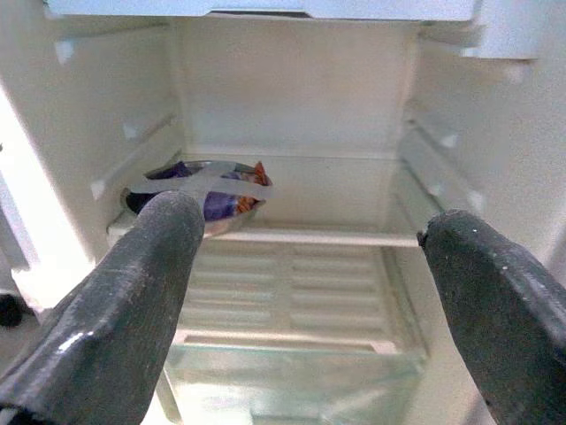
**Question:** How far away does point (x=35, y=270) sit from the point where this was shot?
**Answer:** 292 mm

**Question:** What is the distance between the camera and point (x=211, y=126)?
**Answer:** 562 mm

**Question:** Is the distance from the camera to point (x=364, y=404) greater than the distance to point (x=489, y=355)?
**Answer:** Yes

**Question:** Measure point (x=489, y=355) to point (x=509, y=69), straight line.
**Answer:** 307 mm

